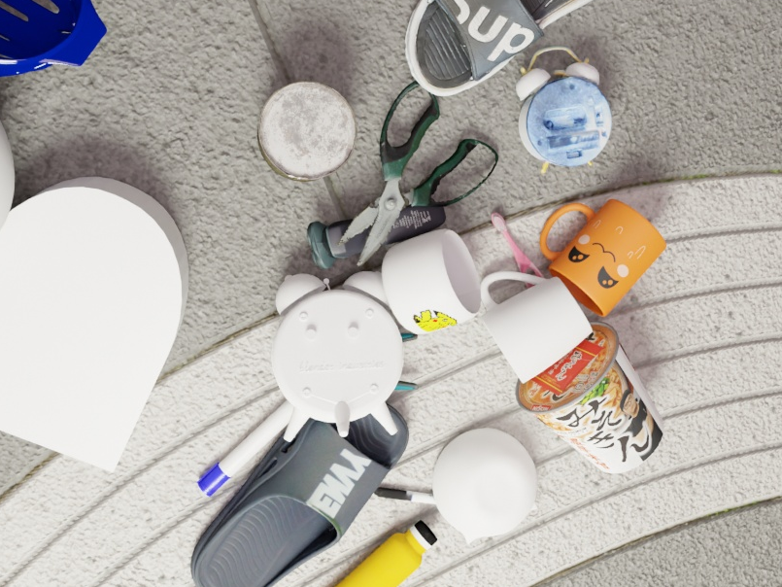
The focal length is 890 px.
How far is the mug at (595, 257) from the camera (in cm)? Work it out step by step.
Edges: (554, 210), (636, 282)
True size across the view ≈ 11.3 cm
Apparent size = √((636 - 554)² + (282 - 210)²) = 109 px
Depth = focal length · true size / apparent size = 890 · 11.3 / 109 = 92.3 cm
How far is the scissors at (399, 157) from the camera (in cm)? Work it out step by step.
Edges: (471, 138), (358, 266)
True size across the view ≈ 16.9 cm
Apparent size = √((471 - 358)² + (266 - 138)²) = 171 px
Depth = focal length · true size / apparent size = 890 · 16.9 / 171 = 88.0 cm
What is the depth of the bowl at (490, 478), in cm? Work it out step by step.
Edges: (485, 427), (485, 538)
True size across the view ≈ 11.6 cm
Apparent size = 538 - 427 = 111 px
Depth = focal length · true size / apparent size = 890 · 11.6 / 111 = 93.0 cm
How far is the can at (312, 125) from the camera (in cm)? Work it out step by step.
Edges: (307, 81), (307, 181)
True size across the view ≈ 9.5 cm
Apparent size = 181 - 81 = 100 px
Depth = focal length · true size / apparent size = 890 · 9.5 / 100 = 84.5 cm
